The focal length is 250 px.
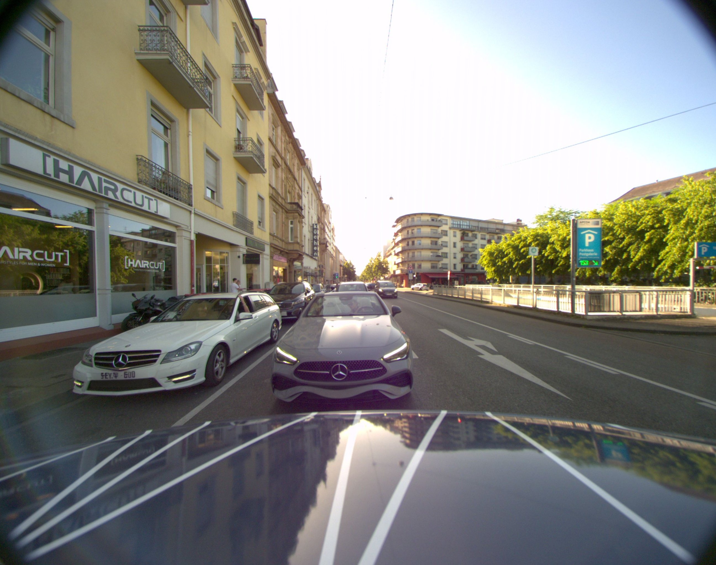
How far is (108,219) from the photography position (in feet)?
23.0

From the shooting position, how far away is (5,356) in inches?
189

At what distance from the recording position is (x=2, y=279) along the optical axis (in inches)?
332

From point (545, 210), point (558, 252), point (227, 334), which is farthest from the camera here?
point (545, 210)

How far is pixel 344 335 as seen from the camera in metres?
3.59

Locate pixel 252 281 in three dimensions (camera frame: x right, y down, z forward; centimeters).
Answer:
(-918, -35, 2168)

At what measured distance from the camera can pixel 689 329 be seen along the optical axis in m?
8.04

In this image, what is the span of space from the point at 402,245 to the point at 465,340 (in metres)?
63.7

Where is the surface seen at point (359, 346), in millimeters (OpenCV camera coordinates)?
(-2, 776, 3200)

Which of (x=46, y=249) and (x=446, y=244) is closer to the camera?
(x=46, y=249)

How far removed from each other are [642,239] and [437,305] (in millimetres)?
14993

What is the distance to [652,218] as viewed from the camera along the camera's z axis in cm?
1719

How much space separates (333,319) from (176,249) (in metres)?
7.96

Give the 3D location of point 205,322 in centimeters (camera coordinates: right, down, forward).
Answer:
(-333, 81, 546)

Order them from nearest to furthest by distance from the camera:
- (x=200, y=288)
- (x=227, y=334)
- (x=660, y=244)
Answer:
1. (x=227, y=334)
2. (x=200, y=288)
3. (x=660, y=244)

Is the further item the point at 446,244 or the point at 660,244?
the point at 446,244

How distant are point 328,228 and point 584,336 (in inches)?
2168

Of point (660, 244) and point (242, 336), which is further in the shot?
point (660, 244)

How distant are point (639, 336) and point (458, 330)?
16.9 ft

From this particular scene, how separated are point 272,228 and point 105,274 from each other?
1379cm

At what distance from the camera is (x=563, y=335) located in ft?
26.0

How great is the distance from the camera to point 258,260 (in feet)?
48.1

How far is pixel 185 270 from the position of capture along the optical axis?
9.84 m
